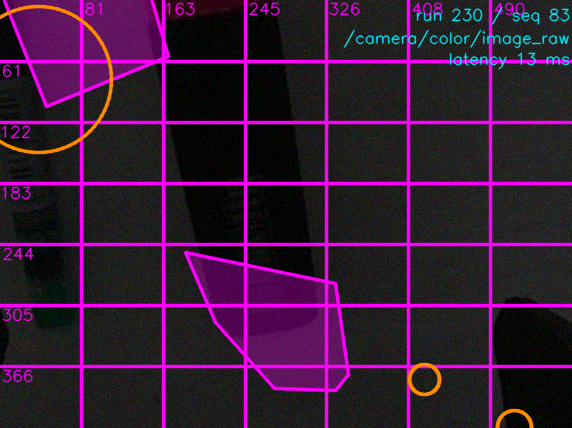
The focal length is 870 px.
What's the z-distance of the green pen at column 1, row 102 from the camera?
18.9 cm
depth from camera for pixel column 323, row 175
20.2 cm
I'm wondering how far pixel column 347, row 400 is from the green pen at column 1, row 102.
10.9 cm
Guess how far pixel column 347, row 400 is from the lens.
21.6 cm
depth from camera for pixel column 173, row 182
20.2 cm
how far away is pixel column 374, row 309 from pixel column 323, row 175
3.6 cm
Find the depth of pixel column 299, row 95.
19.8 cm
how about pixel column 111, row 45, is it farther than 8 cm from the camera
yes
